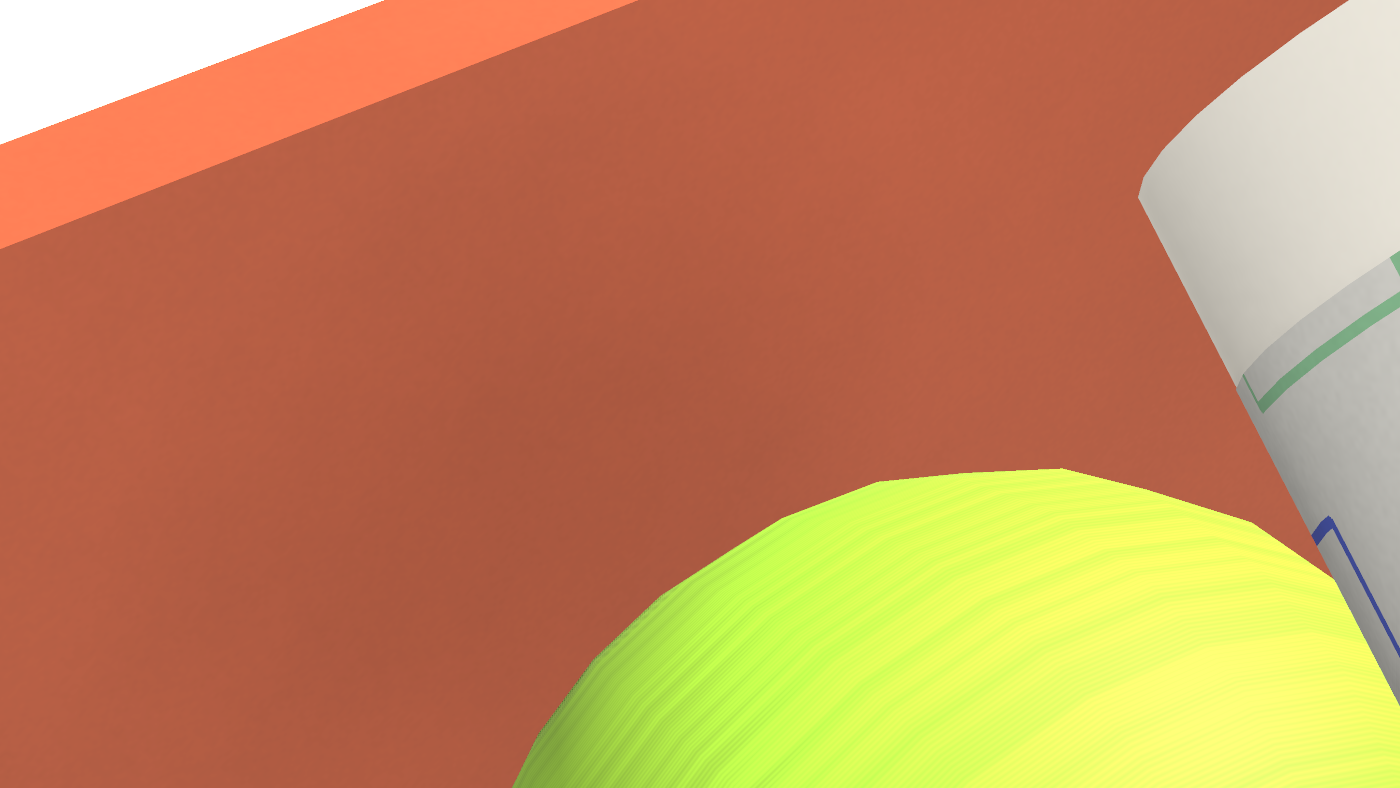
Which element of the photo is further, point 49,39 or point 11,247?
point 49,39

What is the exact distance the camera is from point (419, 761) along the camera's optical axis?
0.332 m

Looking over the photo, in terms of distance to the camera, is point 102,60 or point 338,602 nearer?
point 338,602

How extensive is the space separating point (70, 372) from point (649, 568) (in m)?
0.073

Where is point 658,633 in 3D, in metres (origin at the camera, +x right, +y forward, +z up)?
(-0.003, 0.270, -0.017)

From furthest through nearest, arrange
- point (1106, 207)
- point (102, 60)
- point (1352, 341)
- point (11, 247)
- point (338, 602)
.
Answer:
point (102, 60) > point (1106, 207) > point (338, 602) > point (11, 247) > point (1352, 341)

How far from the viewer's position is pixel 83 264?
274 millimetres

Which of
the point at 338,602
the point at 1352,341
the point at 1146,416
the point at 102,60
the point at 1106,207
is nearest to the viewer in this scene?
the point at 1352,341

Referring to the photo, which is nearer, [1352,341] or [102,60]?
[1352,341]

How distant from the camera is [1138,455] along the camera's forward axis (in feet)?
1.232

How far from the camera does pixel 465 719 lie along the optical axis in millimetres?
332

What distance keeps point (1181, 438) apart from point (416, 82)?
12.0 centimetres

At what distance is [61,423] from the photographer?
28.2cm

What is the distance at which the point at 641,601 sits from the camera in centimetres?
33.8

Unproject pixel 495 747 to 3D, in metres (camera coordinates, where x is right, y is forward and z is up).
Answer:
(-0.018, 0.337, -0.032)

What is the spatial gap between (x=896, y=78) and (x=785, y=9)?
1.7cm

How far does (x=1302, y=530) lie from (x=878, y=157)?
0.101 metres

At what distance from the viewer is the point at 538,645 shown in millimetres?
333

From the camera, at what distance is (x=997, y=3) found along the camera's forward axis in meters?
0.322

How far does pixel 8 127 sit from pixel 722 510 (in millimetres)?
334

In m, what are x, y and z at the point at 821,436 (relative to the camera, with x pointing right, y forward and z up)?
(0.011, 0.341, -0.004)

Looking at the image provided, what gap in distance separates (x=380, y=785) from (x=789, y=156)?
67 mm

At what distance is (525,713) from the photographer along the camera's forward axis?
33.7cm
